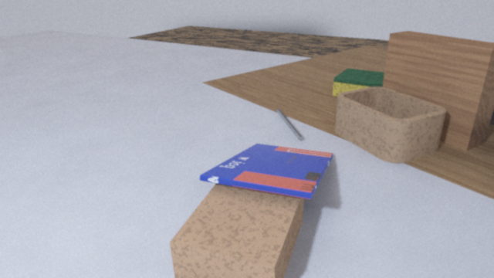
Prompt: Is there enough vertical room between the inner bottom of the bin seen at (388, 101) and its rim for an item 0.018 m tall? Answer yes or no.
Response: yes

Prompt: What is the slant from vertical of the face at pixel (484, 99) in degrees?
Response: 0

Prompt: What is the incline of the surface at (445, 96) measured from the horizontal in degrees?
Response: 90

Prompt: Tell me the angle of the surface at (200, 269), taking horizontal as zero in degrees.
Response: 90

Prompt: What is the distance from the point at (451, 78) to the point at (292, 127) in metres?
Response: 0.158

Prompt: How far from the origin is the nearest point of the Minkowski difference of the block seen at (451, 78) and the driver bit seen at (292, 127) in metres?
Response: 0.106

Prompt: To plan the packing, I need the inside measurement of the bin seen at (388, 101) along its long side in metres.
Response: 0.079

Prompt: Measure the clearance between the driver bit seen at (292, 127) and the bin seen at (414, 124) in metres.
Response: 0.039

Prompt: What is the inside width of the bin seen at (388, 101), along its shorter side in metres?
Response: 0.053

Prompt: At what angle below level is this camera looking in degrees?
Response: 25

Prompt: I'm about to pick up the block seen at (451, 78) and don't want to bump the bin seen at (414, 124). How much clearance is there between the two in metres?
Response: 0.009

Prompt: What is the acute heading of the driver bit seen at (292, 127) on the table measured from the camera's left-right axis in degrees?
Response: 78

